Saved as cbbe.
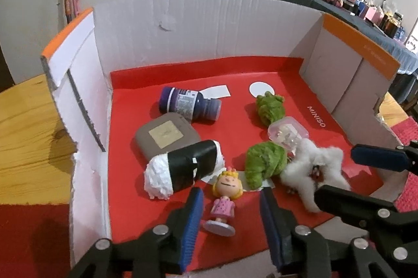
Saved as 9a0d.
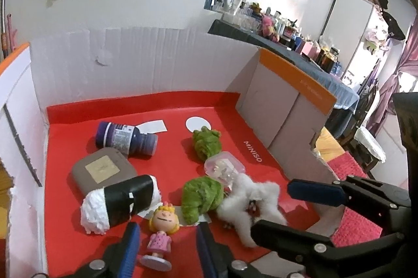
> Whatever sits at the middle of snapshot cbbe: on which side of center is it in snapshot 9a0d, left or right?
left
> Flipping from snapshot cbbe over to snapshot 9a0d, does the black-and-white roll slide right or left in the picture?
left
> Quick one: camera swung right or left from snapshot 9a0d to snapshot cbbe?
left
